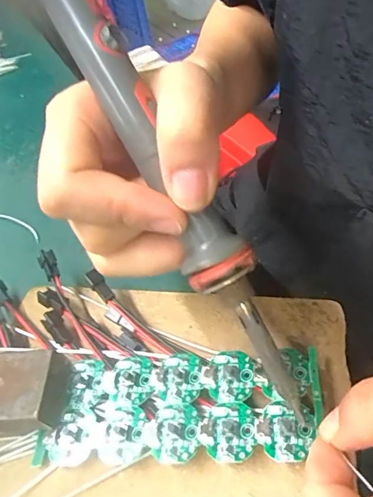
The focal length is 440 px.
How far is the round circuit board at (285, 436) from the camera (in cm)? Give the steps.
Opposite edges: (280, 403), (280, 463)
True size ~ 2.3 cm
Apparent size = 463 - 403 = 60 px
Distance from the camera = focal length * true size / apparent size = 440 * 2.3 / 60 = 16.9 cm
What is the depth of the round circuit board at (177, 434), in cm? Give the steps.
Opposite edges: (174, 405), (174, 465)
True size ~ 2.4 cm
Apparent size = 465 - 405 = 60 px
Distance from the camera = focal length * true size / apparent size = 440 * 2.4 / 60 = 17.6 cm
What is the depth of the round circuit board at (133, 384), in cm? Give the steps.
Opposite edges: (137, 356), (137, 405)
True size ~ 2.2 cm
Apparent size = 405 - 356 = 49 px
Distance from the camera = focal length * true size / apparent size = 440 * 2.2 / 49 = 19.8 cm
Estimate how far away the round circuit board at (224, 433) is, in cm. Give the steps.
Opposite edges: (228, 402), (228, 464)
True size ~ 2.4 cm
Apparent size = 464 - 402 = 62 px
Distance from the camera = focal length * true size / apparent size = 440 * 2.4 / 62 = 17.0 cm
